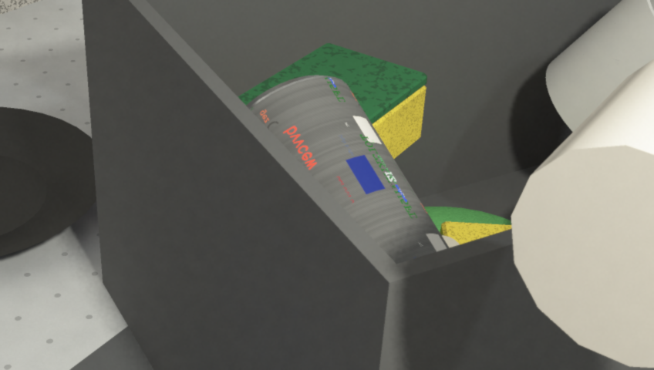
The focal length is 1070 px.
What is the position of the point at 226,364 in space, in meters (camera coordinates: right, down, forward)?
(-0.046, 0.082, 0.489)

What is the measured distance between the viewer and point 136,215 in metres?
0.563

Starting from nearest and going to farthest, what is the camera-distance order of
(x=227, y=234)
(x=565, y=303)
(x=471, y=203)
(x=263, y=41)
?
(x=565, y=303), (x=227, y=234), (x=263, y=41), (x=471, y=203)

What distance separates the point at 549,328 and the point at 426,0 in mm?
327

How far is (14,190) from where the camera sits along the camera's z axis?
0.739m

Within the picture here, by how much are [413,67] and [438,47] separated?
0.021m

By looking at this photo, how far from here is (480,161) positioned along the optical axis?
0.771 metres

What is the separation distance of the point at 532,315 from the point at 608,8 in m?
0.431

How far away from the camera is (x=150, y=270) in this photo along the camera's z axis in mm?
565

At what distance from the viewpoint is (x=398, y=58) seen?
2.234 feet

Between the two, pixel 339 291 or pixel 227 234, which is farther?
pixel 227 234

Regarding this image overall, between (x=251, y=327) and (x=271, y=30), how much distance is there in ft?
0.751

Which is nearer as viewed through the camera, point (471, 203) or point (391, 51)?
point (391, 51)

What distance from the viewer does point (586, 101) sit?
650 millimetres

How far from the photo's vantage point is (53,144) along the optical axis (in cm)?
77.4

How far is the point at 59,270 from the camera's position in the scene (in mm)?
676

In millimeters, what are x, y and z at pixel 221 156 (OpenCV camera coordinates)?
(-43, -11, 433)

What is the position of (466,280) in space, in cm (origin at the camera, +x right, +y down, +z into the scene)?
(4.6, 3.1, 34.9)

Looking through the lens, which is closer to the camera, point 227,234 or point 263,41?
point 227,234

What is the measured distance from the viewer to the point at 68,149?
0.767 metres

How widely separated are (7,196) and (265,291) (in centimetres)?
36.6

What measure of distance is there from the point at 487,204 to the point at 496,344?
387mm

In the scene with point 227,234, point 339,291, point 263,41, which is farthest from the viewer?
point 263,41
